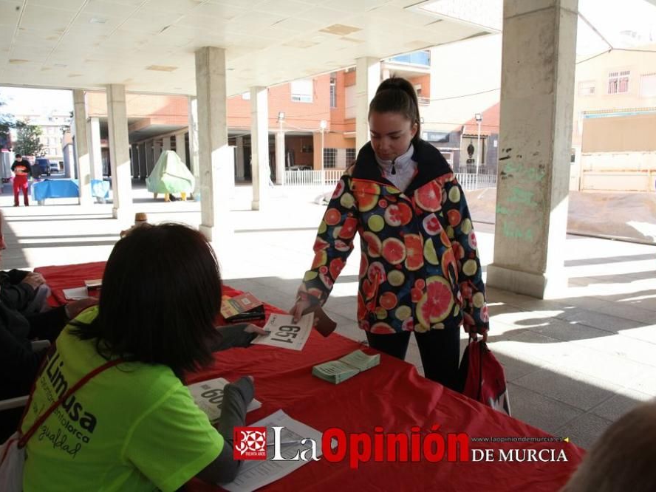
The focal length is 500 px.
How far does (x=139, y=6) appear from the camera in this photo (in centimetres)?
703

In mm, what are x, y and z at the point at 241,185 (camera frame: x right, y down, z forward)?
(-4960, -3515, 29123)

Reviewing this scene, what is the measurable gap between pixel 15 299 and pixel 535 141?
16.0 feet

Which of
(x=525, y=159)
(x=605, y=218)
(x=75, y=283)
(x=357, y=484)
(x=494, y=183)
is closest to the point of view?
(x=357, y=484)

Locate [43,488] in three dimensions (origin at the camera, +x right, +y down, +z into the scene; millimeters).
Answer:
(-638, 546, 1140)

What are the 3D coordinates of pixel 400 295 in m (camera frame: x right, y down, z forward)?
(0.30, 0.20, 2.05)

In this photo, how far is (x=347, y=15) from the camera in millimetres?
7591

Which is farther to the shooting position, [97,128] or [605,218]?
[97,128]

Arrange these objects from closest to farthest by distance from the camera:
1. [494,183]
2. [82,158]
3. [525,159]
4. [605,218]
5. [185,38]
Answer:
[525,159]
[185,38]
[605,218]
[82,158]
[494,183]

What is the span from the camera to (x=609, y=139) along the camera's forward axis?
57.4 feet

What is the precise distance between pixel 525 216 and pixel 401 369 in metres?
4.18

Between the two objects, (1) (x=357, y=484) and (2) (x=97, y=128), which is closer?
(1) (x=357, y=484)

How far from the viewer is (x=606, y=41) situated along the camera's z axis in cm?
992

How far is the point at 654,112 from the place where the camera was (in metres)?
16.3

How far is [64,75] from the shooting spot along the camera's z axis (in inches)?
502

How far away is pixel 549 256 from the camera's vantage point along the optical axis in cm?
544

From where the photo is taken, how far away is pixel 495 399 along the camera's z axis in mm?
1970

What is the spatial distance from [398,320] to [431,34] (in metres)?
7.93

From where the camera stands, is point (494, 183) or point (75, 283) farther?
point (494, 183)

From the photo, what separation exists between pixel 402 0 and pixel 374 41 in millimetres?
2419

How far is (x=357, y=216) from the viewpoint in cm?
214

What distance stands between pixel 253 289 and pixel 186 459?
4861mm

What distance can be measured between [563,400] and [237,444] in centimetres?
241
